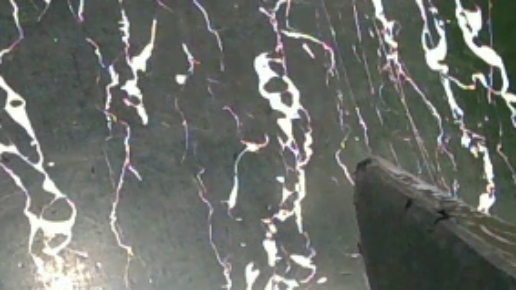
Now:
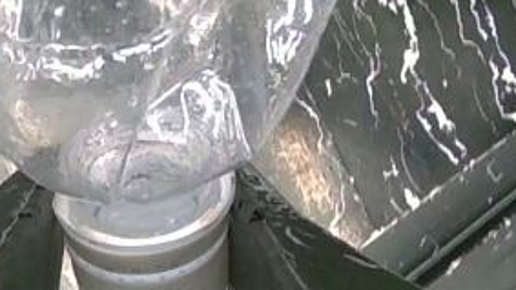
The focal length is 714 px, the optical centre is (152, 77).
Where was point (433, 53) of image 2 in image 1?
[508, 203]
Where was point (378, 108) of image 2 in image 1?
hidden
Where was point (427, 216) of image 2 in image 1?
out of view
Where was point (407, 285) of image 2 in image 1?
on the gripper
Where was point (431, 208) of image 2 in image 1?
out of view
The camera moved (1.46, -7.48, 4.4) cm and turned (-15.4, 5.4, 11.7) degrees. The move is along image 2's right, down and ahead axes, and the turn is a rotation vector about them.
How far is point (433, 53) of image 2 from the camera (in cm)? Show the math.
In image 1: (508, 203)
Lens distortion: small
Without the rotation = (508, 203) rotated by (15.4, -5.4, -11.7) degrees = (426, -56)
Parallax in y = -56 − 53 = -109 px
Pixels from centre = -56 − 77 = -133 px
Depth = (focal length × move down − pixels from centre × move ahead) ÷ parallax = (714 × (-7.48) − (-133) × 4.4) ÷ (-109) = (-5340.72 − (-585.2)) ÷ (-109) = -4755.52 ÷ (-109) = 43.6 cm
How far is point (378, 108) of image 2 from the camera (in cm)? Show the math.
In image 1: hidden, so can't triangulate
Depth by eye ≈ 42.3 cm
